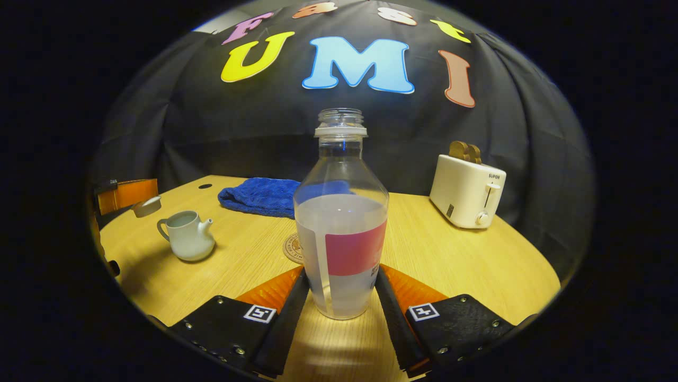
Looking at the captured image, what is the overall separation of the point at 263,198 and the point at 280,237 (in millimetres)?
138

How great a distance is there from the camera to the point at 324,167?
3.66 inches

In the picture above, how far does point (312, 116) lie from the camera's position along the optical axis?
0.471m

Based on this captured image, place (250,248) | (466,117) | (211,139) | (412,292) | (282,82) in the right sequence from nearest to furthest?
(412,292) → (250,248) → (466,117) → (282,82) → (211,139)

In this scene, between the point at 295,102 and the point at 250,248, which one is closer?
the point at 250,248

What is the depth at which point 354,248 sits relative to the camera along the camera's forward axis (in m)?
0.088

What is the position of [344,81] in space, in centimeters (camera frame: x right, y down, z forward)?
(1.5, -39.8, 41.2)

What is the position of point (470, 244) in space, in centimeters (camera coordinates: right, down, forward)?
(24.4, 10.4, 23.5)

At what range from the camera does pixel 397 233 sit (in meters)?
0.292

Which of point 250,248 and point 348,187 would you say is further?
point 250,248

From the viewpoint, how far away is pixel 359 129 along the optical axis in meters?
0.088

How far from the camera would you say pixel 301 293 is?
0.341 ft

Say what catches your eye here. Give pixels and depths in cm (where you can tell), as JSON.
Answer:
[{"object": "open white teapot", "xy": [186, 236]}, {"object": "white toaster", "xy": [468, 193], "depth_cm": 26.1}, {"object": "clear water bottle", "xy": [340, 223]}, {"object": "wooden table", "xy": [455, 260], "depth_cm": 20.1}]

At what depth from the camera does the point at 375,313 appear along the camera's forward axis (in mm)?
129

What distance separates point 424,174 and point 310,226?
492 millimetres

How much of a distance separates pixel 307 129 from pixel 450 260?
0.525 meters

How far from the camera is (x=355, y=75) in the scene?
399 mm

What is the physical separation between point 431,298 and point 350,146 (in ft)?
0.383
